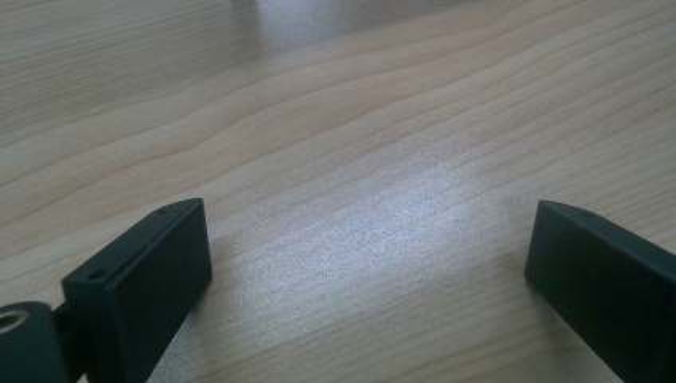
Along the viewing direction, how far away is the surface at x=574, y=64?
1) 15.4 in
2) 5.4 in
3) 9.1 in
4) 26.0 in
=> 2) 5.4 in
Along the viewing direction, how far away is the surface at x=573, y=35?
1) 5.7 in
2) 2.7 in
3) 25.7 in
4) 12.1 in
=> 1) 5.7 in
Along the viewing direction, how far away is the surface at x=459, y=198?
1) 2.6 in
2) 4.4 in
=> 2) 4.4 in
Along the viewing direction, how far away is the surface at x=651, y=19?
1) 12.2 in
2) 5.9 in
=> 2) 5.9 in
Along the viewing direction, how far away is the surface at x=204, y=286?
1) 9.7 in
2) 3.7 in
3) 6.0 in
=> 2) 3.7 in
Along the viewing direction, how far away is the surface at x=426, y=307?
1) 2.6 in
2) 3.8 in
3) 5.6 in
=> 2) 3.8 in
